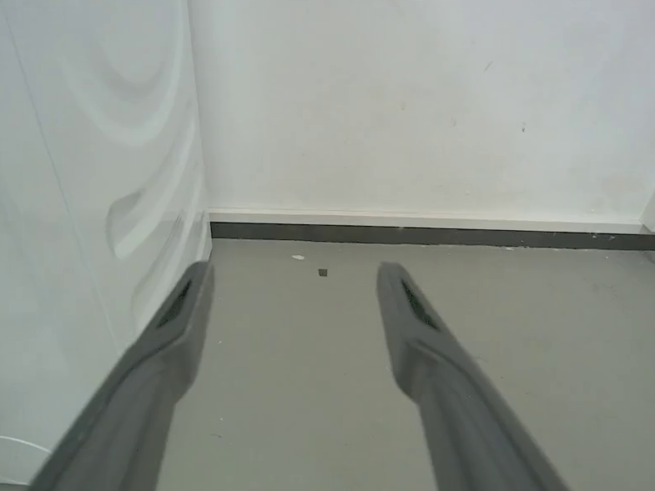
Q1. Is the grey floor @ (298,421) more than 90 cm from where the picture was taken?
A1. No

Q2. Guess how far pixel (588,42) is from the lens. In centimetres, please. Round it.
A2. Its depth is about 67 cm.

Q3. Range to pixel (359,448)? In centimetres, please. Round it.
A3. Roughly 52 cm from the viewpoint.

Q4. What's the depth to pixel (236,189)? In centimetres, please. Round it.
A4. It's about 78 cm away.

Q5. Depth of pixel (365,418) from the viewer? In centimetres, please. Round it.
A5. Roughly 55 cm from the viewpoint.

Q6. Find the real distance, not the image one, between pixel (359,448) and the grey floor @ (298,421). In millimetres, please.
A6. My estimate is 84 mm.

